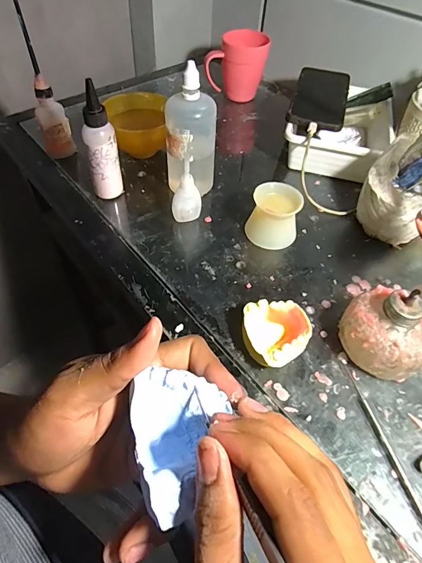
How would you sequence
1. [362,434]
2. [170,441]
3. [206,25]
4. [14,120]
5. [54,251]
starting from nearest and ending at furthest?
1. [170,441]
2. [362,434]
3. [14,120]
4. [206,25]
5. [54,251]

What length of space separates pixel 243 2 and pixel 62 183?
537 millimetres

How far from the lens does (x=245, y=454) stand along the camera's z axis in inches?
6.80

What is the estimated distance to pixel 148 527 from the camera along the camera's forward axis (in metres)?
0.20

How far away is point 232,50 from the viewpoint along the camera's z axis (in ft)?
1.80

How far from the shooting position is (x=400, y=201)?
0.39 metres

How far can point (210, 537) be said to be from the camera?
6.50 inches

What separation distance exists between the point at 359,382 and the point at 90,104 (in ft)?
1.27

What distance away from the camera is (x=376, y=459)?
0.31 metres

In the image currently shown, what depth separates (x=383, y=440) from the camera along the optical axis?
31.5 cm

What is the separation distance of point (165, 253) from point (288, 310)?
0.514ft

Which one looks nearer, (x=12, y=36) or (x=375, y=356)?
(x=375, y=356)

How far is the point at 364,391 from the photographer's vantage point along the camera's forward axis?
33.9 cm

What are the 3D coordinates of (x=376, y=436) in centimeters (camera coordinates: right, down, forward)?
(13.5, 12.5, 31.8)

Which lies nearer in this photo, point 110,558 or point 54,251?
point 110,558

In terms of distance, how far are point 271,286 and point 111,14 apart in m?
0.59

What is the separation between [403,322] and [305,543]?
215 mm

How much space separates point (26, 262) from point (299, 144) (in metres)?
0.67

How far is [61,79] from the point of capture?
0.65m

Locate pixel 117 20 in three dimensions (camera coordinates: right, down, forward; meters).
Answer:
(-0.174, -0.488, 0.625)

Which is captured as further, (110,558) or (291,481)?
(110,558)

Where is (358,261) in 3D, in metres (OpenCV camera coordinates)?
(0.171, -0.026, 0.430)

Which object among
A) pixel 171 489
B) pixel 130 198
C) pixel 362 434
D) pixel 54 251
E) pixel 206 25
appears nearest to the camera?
pixel 171 489
